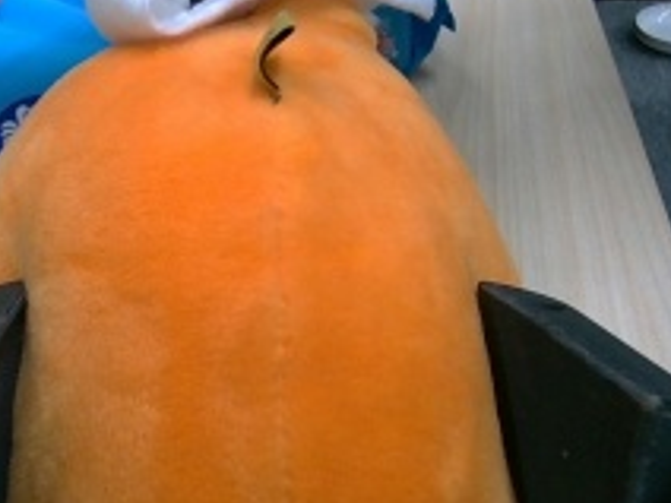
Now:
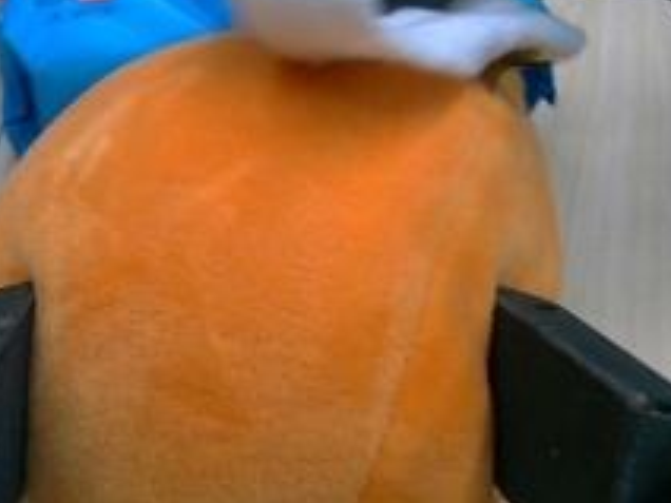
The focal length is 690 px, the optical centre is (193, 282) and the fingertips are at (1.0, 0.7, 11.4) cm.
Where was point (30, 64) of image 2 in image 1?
out of view
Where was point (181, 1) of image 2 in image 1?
out of view
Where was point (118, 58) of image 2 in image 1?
[14, 60]
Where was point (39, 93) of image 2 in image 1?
out of view
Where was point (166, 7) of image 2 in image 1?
[52, 1]
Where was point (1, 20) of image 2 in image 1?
out of view
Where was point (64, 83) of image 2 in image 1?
out of view
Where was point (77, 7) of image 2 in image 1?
out of view
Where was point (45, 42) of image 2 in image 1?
out of view
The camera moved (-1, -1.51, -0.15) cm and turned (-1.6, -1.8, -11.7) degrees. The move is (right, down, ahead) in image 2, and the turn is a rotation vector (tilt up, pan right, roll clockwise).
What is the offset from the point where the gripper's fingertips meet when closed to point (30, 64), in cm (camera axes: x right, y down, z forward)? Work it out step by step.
In image 1: out of view, so can't triangulate
Estimated depth ≈ 21.7 cm
Right of the camera = (x - centre x) × depth / focal length = (30 - 193) × 21.7 / 690 = -5.1 cm
Down from the camera = (y - centre y) × depth / focal length = (64 - 282) × 21.7 / 690 = -6.9 cm
From the fingertips = (right, down, depth) - fingertips = (-5.1, -6.9, 21.7) - (1.0, 0.7, 11.4) = (-6.1, -7.6, 10.3) cm
Would closing now pinch that exact spot? no
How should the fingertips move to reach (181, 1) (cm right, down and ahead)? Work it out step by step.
In image 1: out of view, so can't triangulate
Estimated depth ≈ 22.5 cm
Right of the camera = (x - centre x) × depth / focal length = (181 - 193) × 22.5 / 690 = -0.4 cm
Down from the camera = (y - centre y) × depth / focal length = (1 - 282) × 22.5 / 690 = -9.2 cm
From the fingertips = (right, down, depth) - fingertips = (-0.4, -9.2, 22.5) - (1.0, 0.7, 11.4) = (-1.4, -9.9, 11.1) cm
Would closing now pinch that exact spot? no
